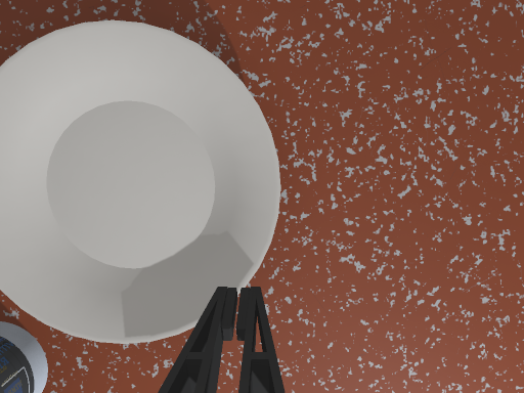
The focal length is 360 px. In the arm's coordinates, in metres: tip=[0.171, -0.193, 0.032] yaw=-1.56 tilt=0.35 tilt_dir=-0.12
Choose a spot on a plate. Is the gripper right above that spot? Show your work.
Plate: at (129, 181)
Spot straight below the gripper: (249, 220)
Gap right in the picture ~ -0.076 m
Gap up in the picture ~ 0.024 m
Picture right, in the arm's axes = (cos(yaw), sin(yaw)) = (cos(-1.56), sin(-1.56)) = (0.011, -1.000)
Picture up, in the arm's axes = (-sin(yaw), cos(yaw)) = (1.000, 0.011)
Move = gap right * picture right + gap up * picture up = -0.076 * (0.011, -1.000) + 0.024 * (1.000, 0.011) = (0.023, 0.076) m
Target = tip + move = (0.171, -0.193) + (0.023, 0.076) = (0.194, -0.117) m
Length of the move = sqrt(0.023**2 + 0.076**2) = 0.079 m
Lined up (within 0.02 m)? 0.079 >= 0.02, so no
